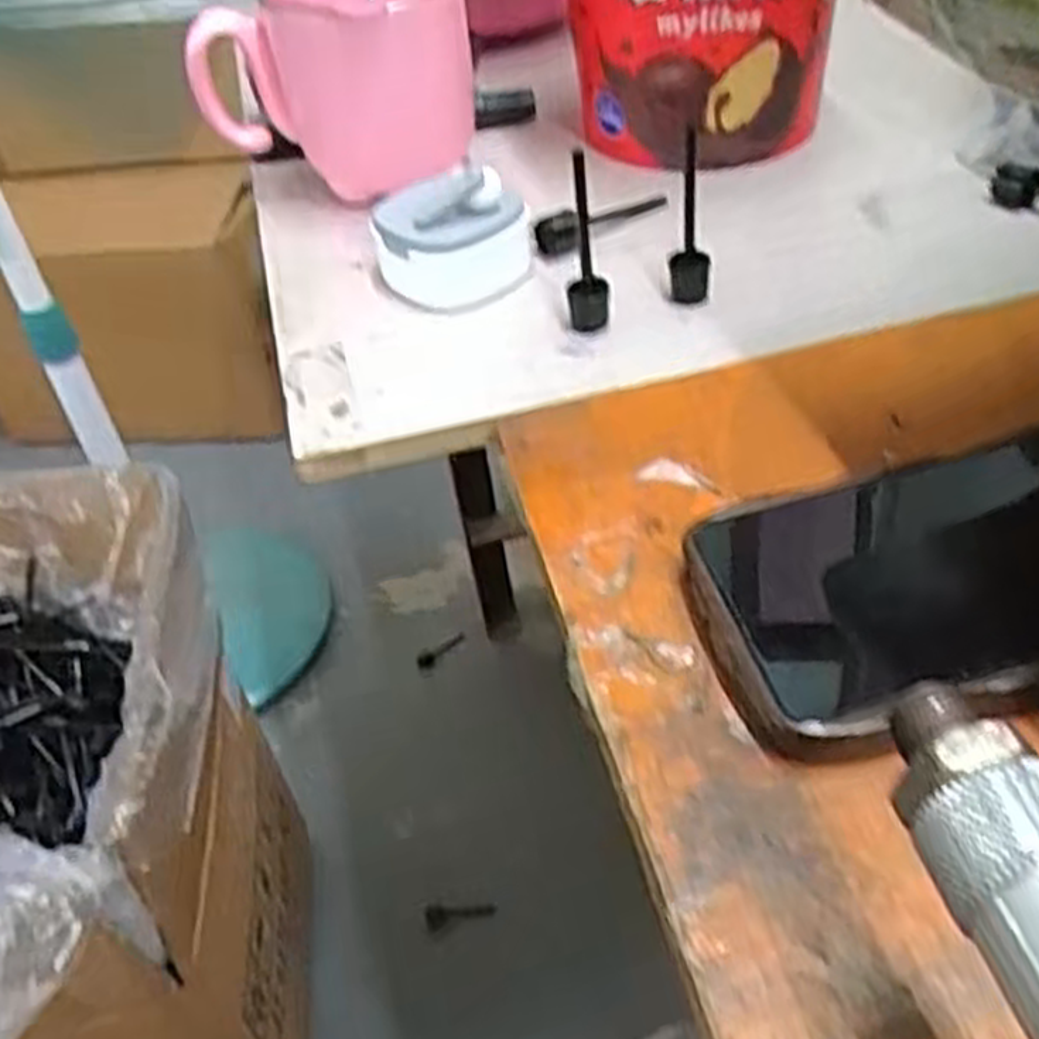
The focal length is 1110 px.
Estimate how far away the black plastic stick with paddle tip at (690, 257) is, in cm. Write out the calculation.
Edges: (689, 124), (689, 306)
Actual span ~ 6.3 cm
Span in the image = 306 - 124 = 182 px
Depth = focal length * actual span / span in the image = 1110 * 6.3 / 182 = 38.4 cm
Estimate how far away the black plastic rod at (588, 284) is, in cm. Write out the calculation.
Edges: (582, 149), (581, 334)
Actual span ~ 6.2 cm
Span in the image = sqrt((582 - 581)**2 + (334 - 149)**2) = 185 px
Depth = focal length * actual span / span in the image = 1110 * 6.2 / 185 = 37.2 cm
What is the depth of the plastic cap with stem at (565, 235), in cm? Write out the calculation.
Edges: (537, 247), (666, 196)
Actual span ~ 5.5 cm
Span in the image = sqrt((666 - 537)**2 + (247 - 196)**2) = 139 px
Depth = focal length * actual span / span in the image = 1110 * 5.5 / 139 = 43.9 cm
